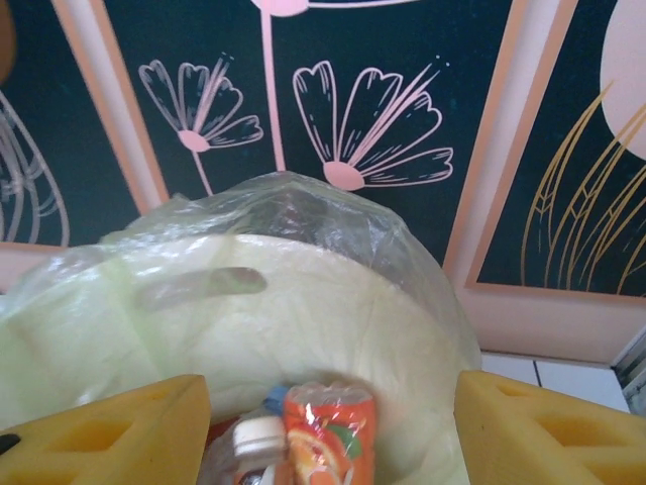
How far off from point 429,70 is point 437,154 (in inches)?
2.98

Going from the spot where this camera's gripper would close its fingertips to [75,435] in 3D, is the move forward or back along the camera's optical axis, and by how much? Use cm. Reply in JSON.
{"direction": "back", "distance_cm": 2.5}

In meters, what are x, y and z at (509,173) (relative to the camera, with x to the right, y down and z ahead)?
(0.171, -0.067, 0.363)

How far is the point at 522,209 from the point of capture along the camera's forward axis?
0.388m

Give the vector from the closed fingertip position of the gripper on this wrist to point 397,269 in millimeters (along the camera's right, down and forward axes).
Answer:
(38, -22, 124)

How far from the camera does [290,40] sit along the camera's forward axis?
0.311m

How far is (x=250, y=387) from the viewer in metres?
0.348

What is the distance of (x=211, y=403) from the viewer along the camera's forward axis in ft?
1.165

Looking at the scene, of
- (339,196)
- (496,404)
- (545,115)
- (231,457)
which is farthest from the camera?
(545,115)

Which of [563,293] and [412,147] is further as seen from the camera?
[563,293]

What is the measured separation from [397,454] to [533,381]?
32.1 centimetres

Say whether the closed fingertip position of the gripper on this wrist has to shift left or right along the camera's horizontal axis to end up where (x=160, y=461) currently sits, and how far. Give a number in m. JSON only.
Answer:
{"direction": "left", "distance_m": 0.030}

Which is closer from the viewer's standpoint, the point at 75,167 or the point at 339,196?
the point at 339,196

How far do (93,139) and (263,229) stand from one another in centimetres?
26.9

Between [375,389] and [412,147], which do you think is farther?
[412,147]

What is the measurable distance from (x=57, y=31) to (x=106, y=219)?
0.687ft

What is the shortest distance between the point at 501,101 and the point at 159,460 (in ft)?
1.123

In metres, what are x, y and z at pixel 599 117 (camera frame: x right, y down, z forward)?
(0.223, -0.104, 0.319)

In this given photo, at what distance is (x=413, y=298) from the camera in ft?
0.693

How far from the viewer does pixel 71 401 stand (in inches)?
9.60

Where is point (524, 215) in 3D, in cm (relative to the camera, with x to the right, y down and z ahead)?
(19.9, -3.1, 39.2)

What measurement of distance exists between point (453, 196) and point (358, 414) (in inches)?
9.03

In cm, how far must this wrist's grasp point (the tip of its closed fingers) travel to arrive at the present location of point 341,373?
21.0

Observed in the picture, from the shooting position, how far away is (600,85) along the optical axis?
30.2cm

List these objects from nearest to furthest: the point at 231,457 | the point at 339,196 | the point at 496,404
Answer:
the point at 496,404 < the point at 339,196 < the point at 231,457

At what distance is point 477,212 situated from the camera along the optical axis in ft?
1.301

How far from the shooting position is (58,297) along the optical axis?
0.719 ft
